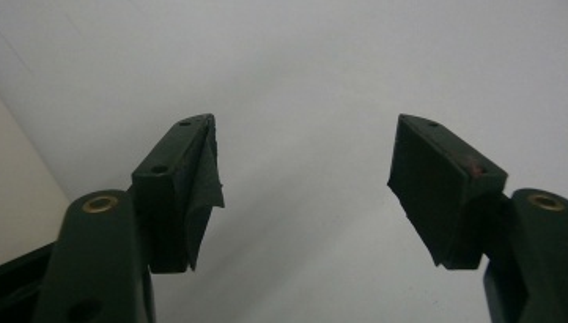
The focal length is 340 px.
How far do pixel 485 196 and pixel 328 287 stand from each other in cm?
9.3

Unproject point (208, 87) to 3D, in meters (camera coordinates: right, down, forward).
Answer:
(-0.038, -0.037, 0.171)

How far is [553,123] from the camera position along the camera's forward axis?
19.2cm

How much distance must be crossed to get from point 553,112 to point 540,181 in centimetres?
4.5

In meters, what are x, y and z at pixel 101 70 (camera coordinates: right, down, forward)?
(-0.089, -0.044, 0.167)

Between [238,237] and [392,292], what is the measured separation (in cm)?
7.4

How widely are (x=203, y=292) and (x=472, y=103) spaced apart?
0.17 meters

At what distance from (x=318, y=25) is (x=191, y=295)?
151 millimetres

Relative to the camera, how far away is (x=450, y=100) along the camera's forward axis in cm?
18.7

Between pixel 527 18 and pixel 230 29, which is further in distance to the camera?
pixel 527 18

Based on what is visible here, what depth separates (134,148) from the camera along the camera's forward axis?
158 millimetres

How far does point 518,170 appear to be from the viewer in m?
0.18

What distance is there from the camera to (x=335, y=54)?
186 millimetres

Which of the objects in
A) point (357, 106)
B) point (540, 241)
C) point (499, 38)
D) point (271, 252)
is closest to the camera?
point (540, 241)

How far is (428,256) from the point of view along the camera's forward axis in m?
0.16

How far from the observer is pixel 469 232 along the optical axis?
0.08 meters

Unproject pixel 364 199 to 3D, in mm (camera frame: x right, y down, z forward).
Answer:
(39, 18, 165)

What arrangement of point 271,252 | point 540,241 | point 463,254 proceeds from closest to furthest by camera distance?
point 540,241, point 463,254, point 271,252

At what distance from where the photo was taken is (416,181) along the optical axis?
9.7cm

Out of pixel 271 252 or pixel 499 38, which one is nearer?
pixel 271 252

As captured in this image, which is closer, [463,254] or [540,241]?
[540,241]

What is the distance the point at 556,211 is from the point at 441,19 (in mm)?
168

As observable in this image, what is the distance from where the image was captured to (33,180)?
147mm
